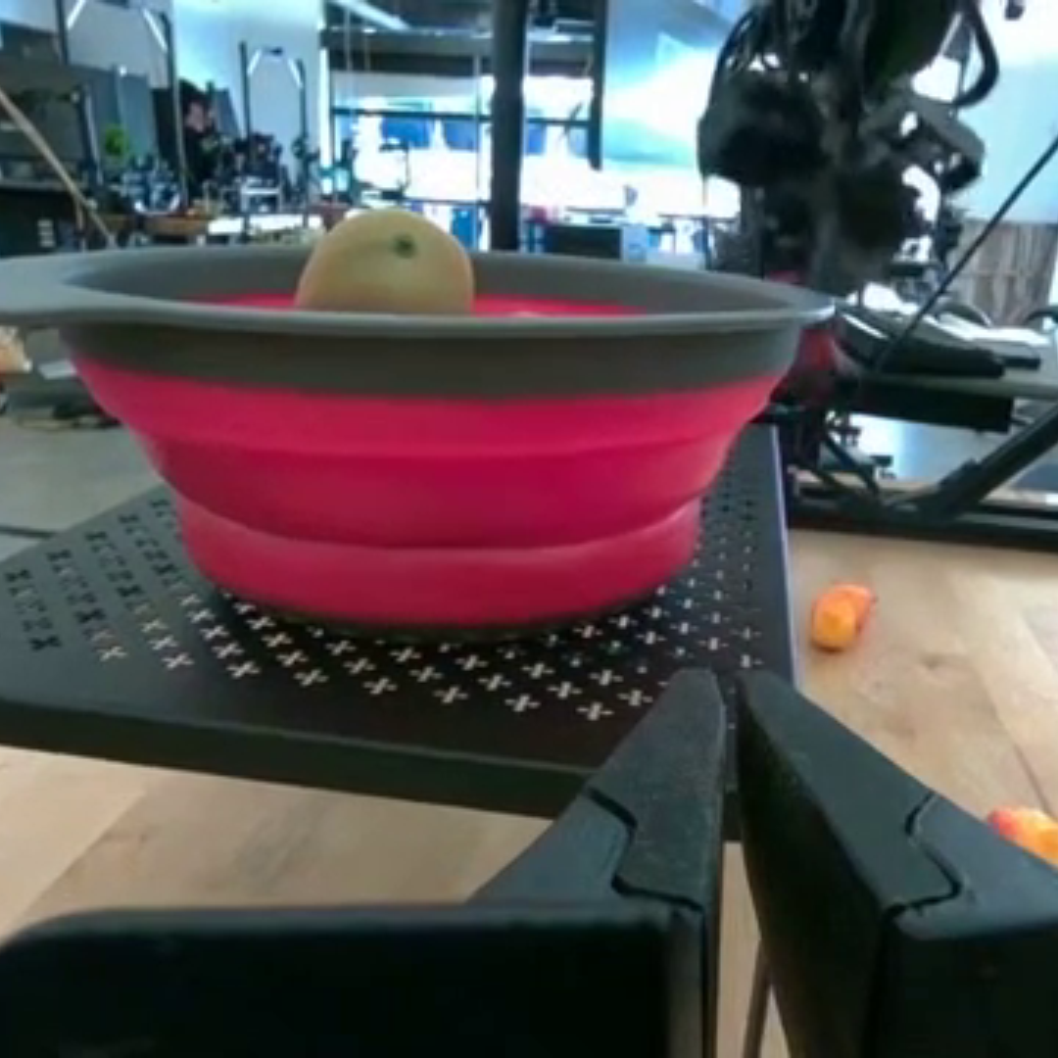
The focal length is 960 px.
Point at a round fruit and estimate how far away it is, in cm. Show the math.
Position in the image: (392, 265)
Edges: (310, 261), (468, 261)
Span in pixels = 468 − 310 = 158 px
True span ≈ 4.5 cm
Distance = focal length × true span ÷ span in pixels = 960 × 4.5 ÷ 158 = 27.3 cm
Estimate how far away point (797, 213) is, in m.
0.51
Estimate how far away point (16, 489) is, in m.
3.61
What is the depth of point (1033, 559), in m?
0.73
